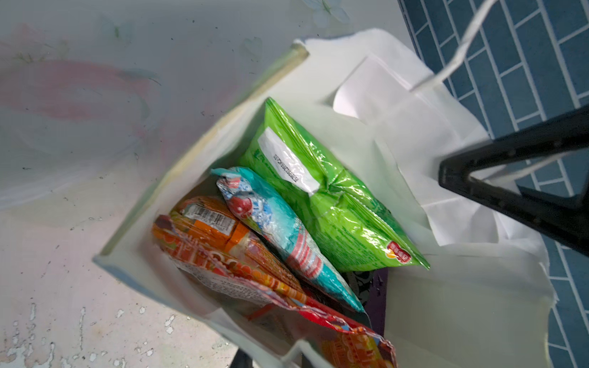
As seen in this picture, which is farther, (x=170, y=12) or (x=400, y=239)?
(x=170, y=12)

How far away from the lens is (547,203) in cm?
10.9

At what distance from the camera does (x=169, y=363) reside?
0.869 ft

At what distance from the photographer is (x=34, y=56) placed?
279mm

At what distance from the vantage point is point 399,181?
6.57 inches

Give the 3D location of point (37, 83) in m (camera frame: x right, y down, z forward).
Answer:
(-0.305, -0.112, 0.274)

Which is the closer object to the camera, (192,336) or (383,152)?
(383,152)

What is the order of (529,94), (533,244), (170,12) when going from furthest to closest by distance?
(529,94) → (170,12) → (533,244)

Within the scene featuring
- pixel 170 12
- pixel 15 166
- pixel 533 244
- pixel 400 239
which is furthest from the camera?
pixel 170 12

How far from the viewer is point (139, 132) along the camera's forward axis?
12.11 inches

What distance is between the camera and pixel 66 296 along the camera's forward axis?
0.240 m

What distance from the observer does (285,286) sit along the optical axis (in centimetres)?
13.5

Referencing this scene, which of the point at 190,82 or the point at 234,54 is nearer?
the point at 190,82

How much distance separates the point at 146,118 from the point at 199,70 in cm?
10.3

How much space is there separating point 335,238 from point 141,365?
0.276 metres

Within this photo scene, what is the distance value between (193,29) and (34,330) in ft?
1.344

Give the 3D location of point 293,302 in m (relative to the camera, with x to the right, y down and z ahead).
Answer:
(-0.001, 0.064, 0.134)

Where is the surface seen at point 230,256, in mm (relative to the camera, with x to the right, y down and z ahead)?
(-38, 40, 134)

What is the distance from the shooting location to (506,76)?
527 mm

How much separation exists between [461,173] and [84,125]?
1.254 ft

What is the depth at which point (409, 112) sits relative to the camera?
128 mm

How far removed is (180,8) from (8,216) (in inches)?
13.21

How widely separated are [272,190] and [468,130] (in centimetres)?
10.9
